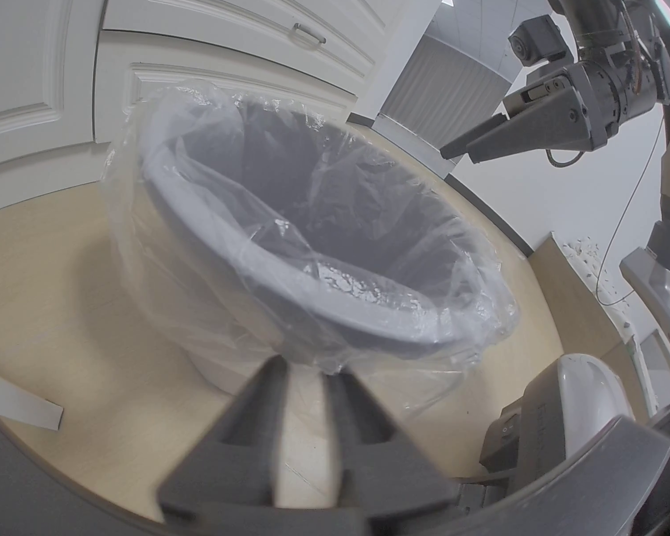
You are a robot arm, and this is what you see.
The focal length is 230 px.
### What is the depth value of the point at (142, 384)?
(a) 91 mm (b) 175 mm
b

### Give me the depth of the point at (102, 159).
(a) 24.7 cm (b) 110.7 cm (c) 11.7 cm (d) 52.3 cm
a

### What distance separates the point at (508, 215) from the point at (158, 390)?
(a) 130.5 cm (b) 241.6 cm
b

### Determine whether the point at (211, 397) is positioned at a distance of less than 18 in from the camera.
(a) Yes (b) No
a

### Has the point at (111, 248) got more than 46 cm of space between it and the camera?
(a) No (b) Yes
a

